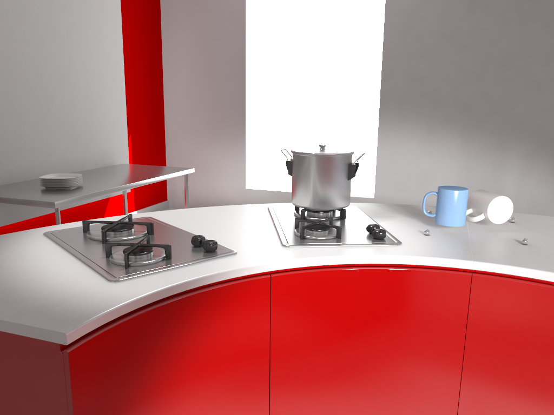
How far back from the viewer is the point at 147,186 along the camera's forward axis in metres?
5.25

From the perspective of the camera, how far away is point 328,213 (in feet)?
4.75

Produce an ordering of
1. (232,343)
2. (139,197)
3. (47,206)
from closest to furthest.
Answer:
(232,343) < (47,206) < (139,197)

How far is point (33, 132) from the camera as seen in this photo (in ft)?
11.0

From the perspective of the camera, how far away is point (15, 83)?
3.19 meters

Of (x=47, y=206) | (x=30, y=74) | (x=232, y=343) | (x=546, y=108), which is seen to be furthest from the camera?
(x=546, y=108)

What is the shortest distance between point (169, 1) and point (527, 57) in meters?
3.58

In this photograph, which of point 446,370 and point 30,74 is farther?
point 30,74

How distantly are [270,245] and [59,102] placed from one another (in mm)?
3008

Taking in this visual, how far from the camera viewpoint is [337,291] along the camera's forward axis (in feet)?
3.64

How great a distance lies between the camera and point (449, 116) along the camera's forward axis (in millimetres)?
4455

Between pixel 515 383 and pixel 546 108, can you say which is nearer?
pixel 515 383

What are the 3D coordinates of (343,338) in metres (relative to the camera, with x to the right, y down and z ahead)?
(0.16, 0.31, 1.14)

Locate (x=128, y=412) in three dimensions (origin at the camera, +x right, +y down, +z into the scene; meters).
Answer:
(-0.27, 0.37, 0.86)

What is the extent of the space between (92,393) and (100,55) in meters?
3.70

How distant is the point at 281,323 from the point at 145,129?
4418mm

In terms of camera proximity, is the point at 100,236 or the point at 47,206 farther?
the point at 47,206

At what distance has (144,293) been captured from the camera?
865 millimetres

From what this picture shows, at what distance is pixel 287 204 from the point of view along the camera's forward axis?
165 cm

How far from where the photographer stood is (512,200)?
4.42 m

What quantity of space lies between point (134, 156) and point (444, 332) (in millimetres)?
4361

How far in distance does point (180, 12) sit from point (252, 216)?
4346mm

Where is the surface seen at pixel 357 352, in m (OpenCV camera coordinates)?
(0.19, 0.35, 1.15)
